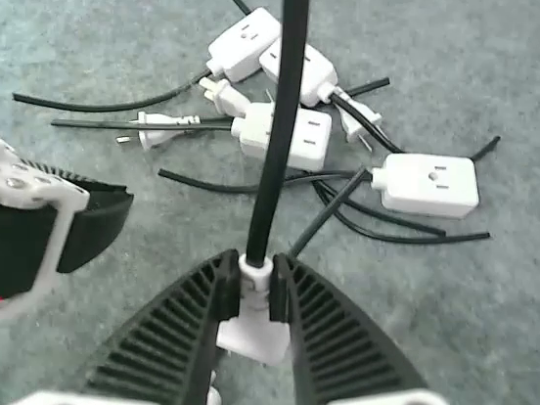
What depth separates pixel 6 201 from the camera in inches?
5.19

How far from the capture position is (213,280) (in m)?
0.120

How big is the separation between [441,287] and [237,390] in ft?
0.388

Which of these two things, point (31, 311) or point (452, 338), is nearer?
point (452, 338)

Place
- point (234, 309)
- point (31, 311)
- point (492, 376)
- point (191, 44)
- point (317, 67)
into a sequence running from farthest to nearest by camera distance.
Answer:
point (191, 44) → point (317, 67) → point (31, 311) → point (492, 376) → point (234, 309)

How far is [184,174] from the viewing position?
11.02 inches

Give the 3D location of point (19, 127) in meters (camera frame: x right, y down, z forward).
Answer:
(-0.170, -0.051, 0.307)

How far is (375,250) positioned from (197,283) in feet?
0.496

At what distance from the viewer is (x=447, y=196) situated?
0.235m

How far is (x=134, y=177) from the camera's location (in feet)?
0.922

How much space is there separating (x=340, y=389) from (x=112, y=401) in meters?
0.040

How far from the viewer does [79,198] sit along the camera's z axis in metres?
0.156

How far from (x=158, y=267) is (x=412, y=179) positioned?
15.0cm

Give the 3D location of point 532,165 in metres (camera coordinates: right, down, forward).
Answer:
(0.160, -0.022, 0.264)

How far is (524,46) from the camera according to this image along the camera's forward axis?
1.016 ft

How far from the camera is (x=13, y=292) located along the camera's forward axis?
0.148m

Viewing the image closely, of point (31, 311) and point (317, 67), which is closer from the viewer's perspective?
point (31, 311)
